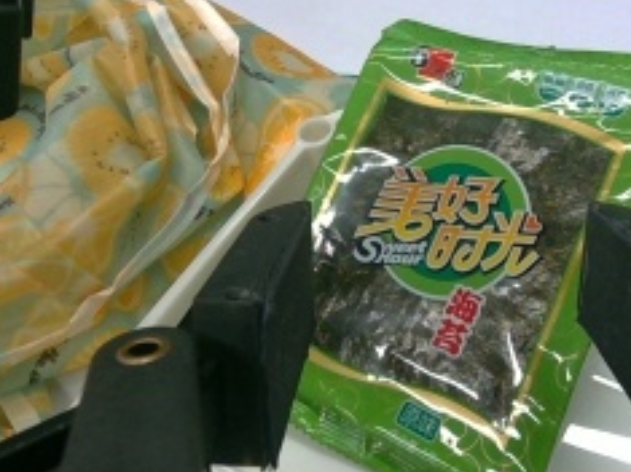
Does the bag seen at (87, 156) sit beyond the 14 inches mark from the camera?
no
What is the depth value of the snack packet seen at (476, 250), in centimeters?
17.5 centimeters
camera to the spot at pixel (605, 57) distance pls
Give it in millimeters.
177 millimeters
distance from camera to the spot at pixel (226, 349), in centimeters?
7.4 centimeters
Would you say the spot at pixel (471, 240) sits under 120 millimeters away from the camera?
no
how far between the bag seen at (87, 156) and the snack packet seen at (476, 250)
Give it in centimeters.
14.8 centimeters
